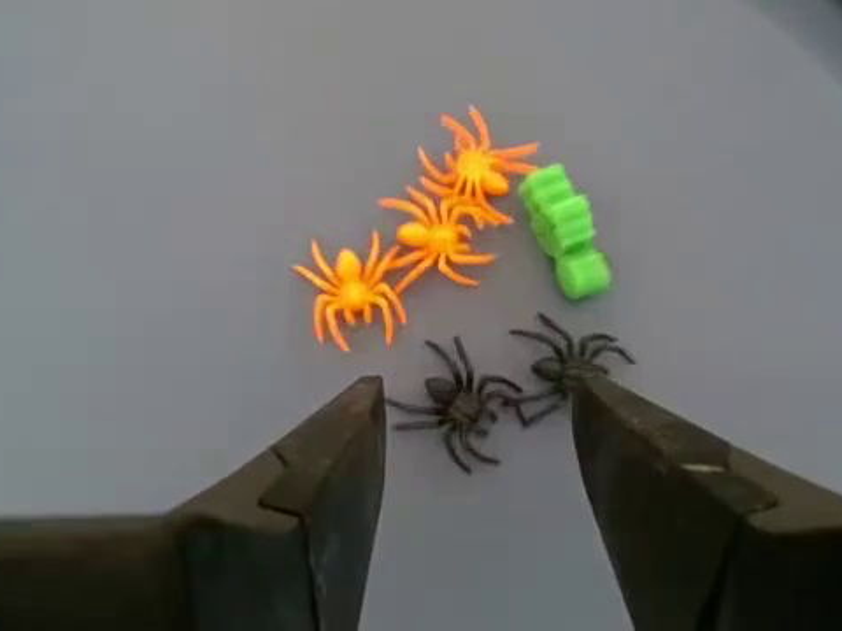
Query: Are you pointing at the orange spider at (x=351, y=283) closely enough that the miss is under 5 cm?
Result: yes
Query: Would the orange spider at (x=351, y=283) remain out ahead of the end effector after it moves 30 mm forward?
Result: yes
